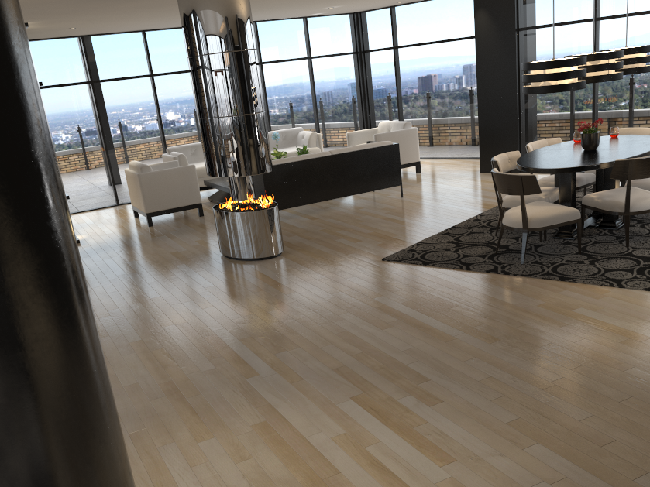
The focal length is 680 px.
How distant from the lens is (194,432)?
12.3 ft

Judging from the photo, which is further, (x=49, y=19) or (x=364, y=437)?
(x=49, y=19)

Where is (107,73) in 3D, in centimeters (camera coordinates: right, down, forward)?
(-355, -276, 1148)

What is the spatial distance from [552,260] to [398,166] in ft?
12.7

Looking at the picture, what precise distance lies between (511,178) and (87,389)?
178 inches

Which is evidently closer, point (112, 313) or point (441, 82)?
point (112, 313)

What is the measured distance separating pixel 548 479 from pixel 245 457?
148 cm

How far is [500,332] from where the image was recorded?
4.63m

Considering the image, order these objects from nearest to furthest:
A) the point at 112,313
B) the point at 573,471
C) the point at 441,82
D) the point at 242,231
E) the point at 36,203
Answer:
the point at 36,203 → the point at 573,471 → the point at 112,313 → the point at 242,231 → the point at 441,82

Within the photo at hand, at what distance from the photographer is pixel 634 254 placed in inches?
233

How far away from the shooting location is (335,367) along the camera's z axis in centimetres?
438

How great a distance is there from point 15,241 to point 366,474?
1.94m

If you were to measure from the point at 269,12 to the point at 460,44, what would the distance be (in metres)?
3.34

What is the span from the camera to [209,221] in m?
9.56

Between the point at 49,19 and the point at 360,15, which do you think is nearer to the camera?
the point at 49,19

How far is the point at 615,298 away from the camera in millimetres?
5004

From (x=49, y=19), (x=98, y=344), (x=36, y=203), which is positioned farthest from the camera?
(x=49, y=19)

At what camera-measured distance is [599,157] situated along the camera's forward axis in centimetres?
641

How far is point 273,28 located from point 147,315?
8113mm

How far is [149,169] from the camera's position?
9.63 meters

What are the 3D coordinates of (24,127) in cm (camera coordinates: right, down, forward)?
(-85, -33, 198)

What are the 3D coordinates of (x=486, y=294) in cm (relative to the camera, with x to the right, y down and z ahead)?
(128, 41, 540)

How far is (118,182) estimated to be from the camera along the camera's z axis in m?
11.8
